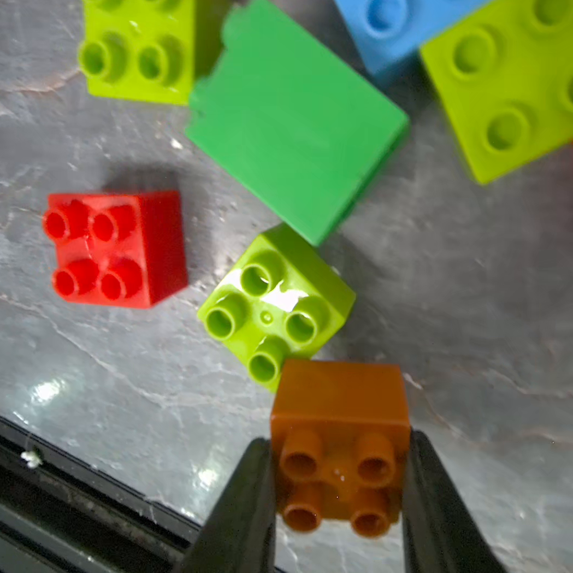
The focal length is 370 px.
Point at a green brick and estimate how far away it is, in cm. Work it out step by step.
Position in the image: (294, 123)
Endpoints: (218, 62), (366, 185)
Apparent size = √((366 − 218)² + (185 − 62)²) = 192 px
Actual size ≈ 4.0 cm
Depth = focal length × actual size ÷ apparent size = 370 × 4.0 ÷ 192 = 7.7 cm
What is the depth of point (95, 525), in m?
0.179
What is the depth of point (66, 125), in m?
0.124
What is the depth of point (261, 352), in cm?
9.8
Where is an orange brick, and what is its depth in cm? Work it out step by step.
Position in the image: (341, 430)
Endpoints: (272, 444), (406, 452)
Apparent size = √((406 − 272)² + (452 − 444)²) = 134 px
Actual size ≈ 3.1 cm
Depth = focal length × actual size ÷ apparent size = 370 × 3.1 ÷ 134 = 8.6 cm
